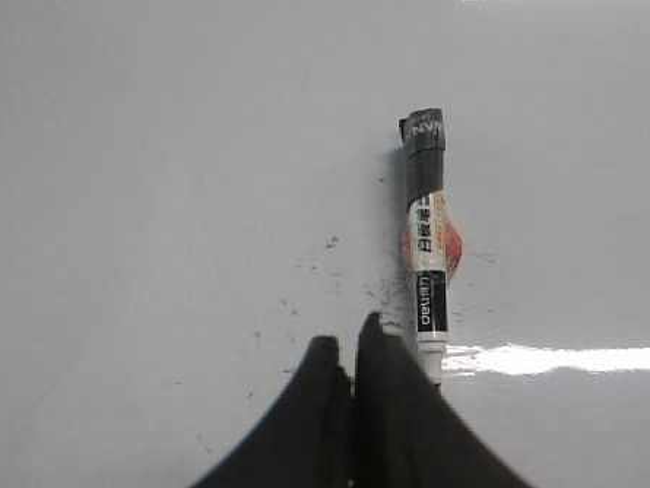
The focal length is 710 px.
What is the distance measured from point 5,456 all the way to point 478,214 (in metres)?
0.256

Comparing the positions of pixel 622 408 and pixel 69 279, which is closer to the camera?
pixel 622 408

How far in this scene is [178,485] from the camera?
342mm

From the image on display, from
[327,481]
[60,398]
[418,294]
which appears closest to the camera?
[327,481]

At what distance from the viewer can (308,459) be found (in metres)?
0.080

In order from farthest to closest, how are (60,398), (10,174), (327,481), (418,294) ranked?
(10,174) > (60,398) > (418,294) > (327,481)

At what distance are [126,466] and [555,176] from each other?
9.91 inches

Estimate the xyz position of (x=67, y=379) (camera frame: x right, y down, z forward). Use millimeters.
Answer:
(-124, 65, 359)

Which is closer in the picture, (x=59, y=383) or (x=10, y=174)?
(x=59, y=383)

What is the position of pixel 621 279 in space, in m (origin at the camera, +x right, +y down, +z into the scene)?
(0.144, 0.017, 0.343)

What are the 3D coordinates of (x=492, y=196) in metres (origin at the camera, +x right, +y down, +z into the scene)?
(0.085, -0.024, 0.358)

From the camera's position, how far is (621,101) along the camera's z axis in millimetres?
362

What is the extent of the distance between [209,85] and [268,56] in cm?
3.5

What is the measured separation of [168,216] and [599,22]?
0.248 meters

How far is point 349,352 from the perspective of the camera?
350 mm

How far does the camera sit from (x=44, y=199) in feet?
1.249

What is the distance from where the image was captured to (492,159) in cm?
36.2

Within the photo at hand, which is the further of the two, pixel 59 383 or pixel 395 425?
pixel 59 383

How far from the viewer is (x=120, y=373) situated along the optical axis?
0.357 meters

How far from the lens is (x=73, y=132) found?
388 mm

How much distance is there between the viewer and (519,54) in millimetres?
373

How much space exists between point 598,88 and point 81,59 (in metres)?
0.277

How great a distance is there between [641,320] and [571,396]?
0.050 m
